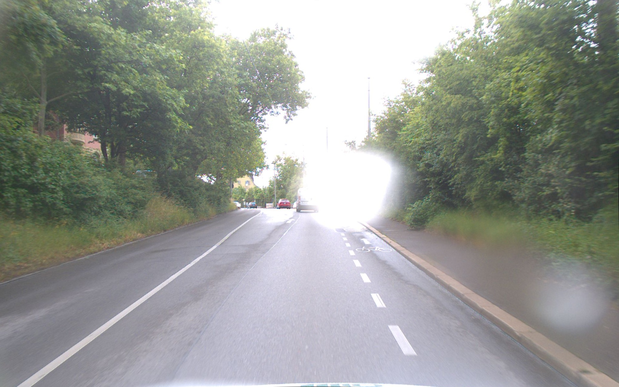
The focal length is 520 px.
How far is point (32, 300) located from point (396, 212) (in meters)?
20.7

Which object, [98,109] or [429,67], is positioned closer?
[429,67]

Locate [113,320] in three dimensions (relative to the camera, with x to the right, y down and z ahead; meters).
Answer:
(-2.51, 1.55, 6.52)

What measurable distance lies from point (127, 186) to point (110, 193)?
296 centimetres

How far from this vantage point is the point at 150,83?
71.5 feet

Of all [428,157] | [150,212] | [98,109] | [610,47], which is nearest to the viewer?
[610,47]

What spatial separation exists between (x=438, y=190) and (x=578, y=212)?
933cm

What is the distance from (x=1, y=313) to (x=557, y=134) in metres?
9.00

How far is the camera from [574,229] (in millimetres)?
8597

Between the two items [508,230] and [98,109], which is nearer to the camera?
[508,230]

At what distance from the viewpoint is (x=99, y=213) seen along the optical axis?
18066mm

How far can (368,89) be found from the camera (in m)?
40.3

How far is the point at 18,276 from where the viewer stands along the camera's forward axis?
35.0 ft

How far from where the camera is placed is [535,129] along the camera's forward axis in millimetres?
11571

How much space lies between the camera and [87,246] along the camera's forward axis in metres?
14.9

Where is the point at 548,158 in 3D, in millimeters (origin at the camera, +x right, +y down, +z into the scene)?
(4817, -628, 10730)

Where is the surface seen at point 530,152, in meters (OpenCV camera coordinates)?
(4.96, -0.84, 11.97)

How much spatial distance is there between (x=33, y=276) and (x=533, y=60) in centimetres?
1128

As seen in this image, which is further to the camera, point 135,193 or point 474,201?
point 135,193

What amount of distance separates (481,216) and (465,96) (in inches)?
143

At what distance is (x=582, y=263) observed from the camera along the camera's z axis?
7815mm

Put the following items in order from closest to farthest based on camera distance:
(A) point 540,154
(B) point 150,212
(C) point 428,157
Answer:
(A) point 540,154, (C) point 428,157, (B) point 150,212

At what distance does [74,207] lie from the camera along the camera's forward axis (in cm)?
1558
